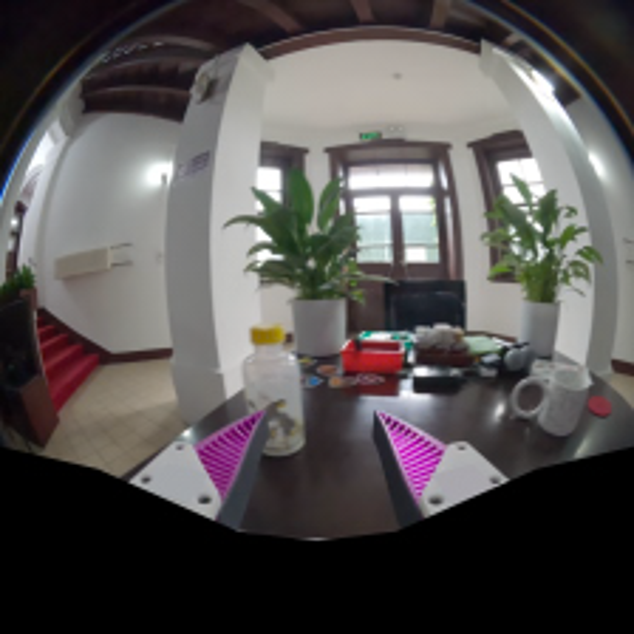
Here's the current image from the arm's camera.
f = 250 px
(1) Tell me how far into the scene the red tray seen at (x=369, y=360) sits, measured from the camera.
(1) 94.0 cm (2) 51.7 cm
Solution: 2
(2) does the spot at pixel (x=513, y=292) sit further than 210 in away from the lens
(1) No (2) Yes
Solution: 1
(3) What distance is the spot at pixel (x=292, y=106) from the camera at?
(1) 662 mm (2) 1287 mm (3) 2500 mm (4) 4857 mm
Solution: 3
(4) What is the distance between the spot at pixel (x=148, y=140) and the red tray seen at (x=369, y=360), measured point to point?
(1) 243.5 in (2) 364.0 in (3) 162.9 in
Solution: 3
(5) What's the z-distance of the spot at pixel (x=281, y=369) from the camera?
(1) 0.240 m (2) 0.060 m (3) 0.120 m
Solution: 1
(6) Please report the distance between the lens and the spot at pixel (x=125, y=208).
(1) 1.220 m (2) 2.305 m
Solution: 2
